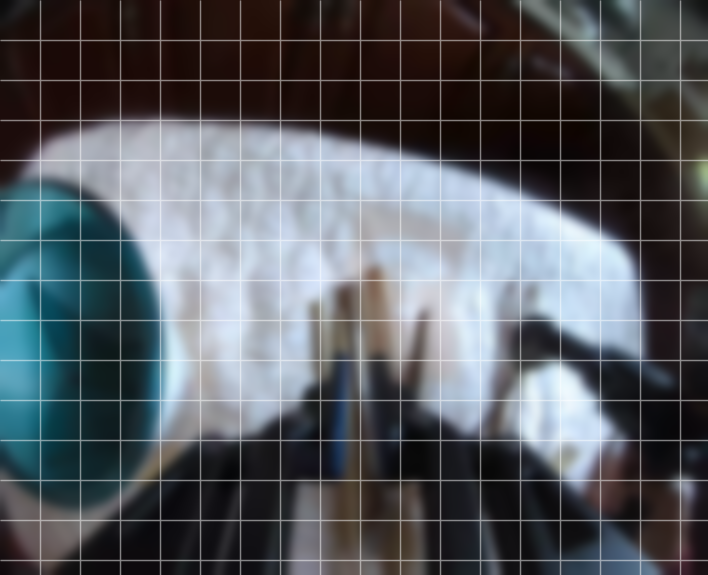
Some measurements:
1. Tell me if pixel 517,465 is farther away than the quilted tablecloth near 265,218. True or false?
false
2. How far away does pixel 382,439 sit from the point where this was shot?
Around 0.074m.
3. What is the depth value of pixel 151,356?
Roughly 0.078m.
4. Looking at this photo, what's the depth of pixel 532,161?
Approximately 0.777m.
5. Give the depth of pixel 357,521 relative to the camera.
0.157m or so.
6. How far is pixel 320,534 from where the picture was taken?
Depth: 0.151m.
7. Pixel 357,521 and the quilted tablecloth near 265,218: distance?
0.230m
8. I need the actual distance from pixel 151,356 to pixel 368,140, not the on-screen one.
They're about 0.774m apart.
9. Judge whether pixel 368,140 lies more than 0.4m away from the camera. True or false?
true
